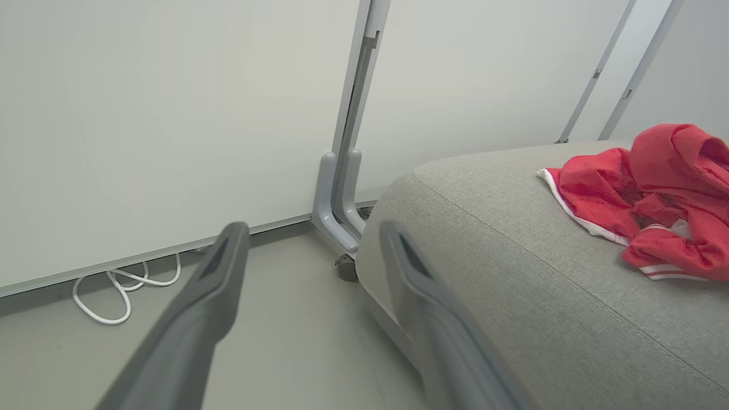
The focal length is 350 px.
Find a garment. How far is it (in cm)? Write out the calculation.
Location: (679, 197)
Edges: (656, 279), (667, 123)
Apparent size = √((667 - 656)² + (279 - 123)²) = 156 px
Actual size ≈ 16.8 cm
Distance from the camera = focal length × actual size / apparent size = 350 × 16.8 / 156 = 37.7 cm
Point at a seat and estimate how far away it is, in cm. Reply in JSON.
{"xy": [644, 357], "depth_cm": 30.6}
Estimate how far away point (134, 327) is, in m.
0.61
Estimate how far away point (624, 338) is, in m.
0.32
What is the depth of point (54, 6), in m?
0.41
